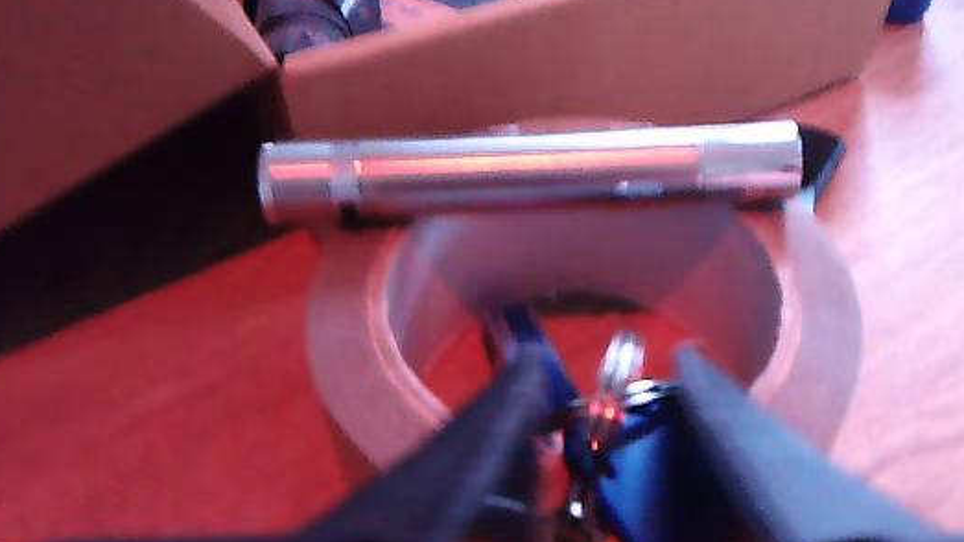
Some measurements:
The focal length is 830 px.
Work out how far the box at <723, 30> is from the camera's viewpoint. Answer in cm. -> 24.9 cm.
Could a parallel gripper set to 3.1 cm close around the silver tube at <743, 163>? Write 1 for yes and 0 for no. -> 1
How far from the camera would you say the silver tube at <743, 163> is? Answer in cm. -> 17.0 cm.
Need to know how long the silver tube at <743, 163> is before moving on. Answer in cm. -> 10.8 cm.
